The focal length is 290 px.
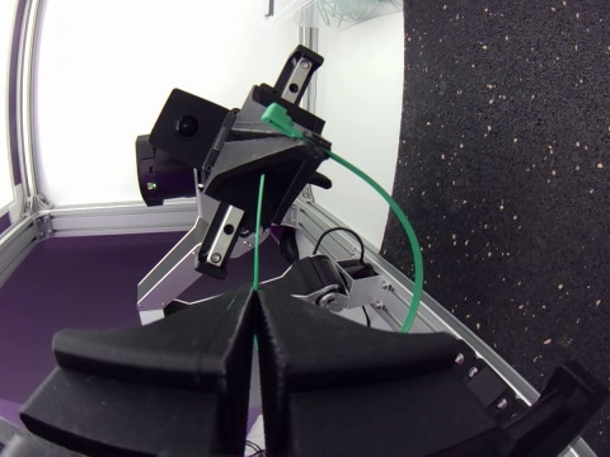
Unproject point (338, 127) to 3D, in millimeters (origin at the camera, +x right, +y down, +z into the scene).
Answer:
(80, -225, 621)

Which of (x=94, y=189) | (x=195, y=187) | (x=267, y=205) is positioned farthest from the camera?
(x=94, y=189)

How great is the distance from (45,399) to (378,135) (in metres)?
0.538

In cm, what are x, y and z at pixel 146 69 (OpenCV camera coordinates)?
(-36.6, -38.4, 53.8)

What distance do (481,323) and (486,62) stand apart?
31.2 cm

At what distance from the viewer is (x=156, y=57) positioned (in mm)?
537

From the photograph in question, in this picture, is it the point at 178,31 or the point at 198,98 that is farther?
the point at 178,31

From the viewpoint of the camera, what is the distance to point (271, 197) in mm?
161

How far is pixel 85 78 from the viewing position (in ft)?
1.561

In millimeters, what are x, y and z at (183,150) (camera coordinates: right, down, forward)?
(-79, -52, 174)

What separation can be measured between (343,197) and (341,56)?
1.046 ft

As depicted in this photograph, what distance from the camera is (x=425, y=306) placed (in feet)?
1.227

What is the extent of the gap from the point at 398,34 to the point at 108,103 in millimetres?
649

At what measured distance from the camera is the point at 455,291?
1.140ft

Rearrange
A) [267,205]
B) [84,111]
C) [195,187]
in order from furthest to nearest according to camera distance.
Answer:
[84,111], [195,187], [267,205]

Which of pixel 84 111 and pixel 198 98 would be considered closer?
pixel 198 98

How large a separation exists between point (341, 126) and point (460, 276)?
0.411m

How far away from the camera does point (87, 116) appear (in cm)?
51.5

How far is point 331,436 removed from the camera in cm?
3.2

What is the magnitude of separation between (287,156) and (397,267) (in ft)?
1.322

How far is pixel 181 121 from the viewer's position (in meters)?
0.170

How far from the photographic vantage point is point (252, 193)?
0.159 metres

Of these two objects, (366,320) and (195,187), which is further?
(366,320)
